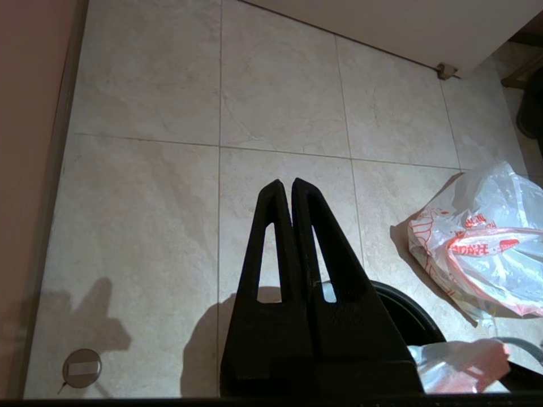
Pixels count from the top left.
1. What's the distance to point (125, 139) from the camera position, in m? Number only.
0.750
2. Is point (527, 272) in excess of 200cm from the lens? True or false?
false
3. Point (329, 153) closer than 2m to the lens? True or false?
true
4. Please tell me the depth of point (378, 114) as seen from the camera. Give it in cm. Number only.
95.1
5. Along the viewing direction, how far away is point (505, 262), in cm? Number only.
71.4
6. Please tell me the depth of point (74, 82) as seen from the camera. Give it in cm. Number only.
76.4
